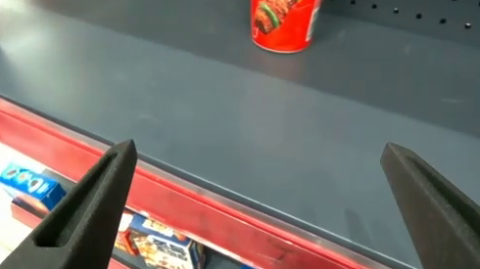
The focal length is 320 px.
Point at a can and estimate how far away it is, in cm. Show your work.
Location: (284, 4)
Edge pixels: (251, 19), (315, 19)
Span in pixels = 315 - 251 = 64 px
True span ≈ 6.3 cm
Depth = focal length · true span / span in pixels = 320 · 6.3 / 64 = 31.5 cm
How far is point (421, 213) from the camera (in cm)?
9.6
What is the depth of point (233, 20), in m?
0.362
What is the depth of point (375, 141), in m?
0.253
